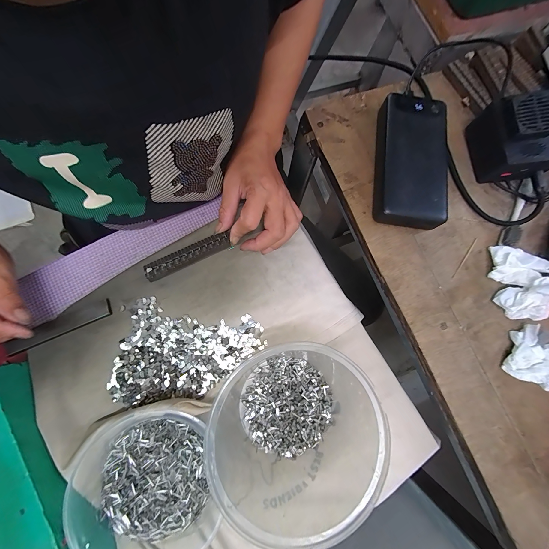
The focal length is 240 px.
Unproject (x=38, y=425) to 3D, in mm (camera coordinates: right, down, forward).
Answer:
(-208, 133, 212)

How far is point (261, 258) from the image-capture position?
27.9 centimetres

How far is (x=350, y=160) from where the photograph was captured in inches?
11.26

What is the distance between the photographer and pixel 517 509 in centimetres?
22.2

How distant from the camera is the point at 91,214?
0.241 meters

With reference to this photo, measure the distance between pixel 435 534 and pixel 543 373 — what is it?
1.046ft

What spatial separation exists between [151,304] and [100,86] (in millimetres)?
187

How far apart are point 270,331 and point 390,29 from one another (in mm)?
1063

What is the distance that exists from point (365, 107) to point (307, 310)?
0.267m

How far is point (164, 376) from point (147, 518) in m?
0.113

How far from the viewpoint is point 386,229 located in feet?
0.890

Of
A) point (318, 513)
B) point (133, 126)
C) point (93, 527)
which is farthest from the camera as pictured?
point (318, 513)

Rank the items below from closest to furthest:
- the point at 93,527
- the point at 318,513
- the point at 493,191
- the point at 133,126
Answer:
the point at 133,126
the point at 93,527
the point at 318,513
the point at 493,191

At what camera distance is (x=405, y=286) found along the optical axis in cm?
25.9

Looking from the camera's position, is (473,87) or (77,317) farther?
(473,87)

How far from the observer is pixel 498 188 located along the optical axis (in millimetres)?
287

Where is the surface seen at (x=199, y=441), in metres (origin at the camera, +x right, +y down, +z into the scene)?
(-0.068, 0.152, 0.218)

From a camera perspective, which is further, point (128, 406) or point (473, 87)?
point (473, 87)

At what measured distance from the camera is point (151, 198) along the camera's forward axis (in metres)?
0.249

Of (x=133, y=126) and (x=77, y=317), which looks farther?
(x=77, y=317)

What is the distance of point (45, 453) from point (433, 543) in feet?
1.682

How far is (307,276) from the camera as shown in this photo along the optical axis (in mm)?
284

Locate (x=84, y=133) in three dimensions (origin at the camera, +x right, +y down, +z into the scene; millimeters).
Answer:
(-138, -102, 174)
